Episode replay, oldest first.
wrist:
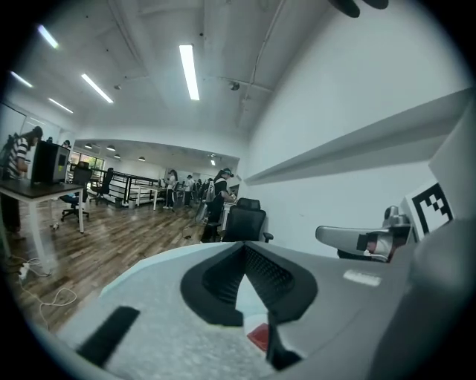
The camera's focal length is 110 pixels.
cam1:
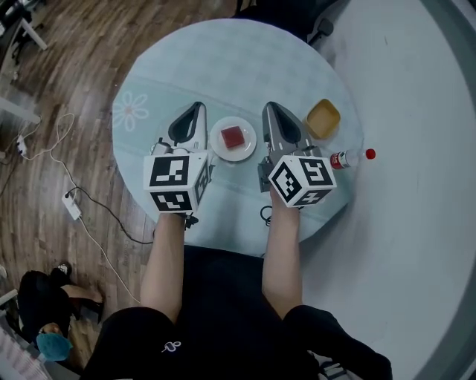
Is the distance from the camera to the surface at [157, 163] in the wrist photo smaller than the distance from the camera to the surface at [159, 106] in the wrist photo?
no
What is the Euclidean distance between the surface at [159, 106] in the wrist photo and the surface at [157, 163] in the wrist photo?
approx. 2.37 meters
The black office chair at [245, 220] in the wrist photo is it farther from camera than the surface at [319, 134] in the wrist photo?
yes
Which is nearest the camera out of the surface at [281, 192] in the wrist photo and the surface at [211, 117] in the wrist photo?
the surface at [281, 192] in the wrist photo
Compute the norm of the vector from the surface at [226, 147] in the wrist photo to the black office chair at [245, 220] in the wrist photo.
approx. 2.46 meters
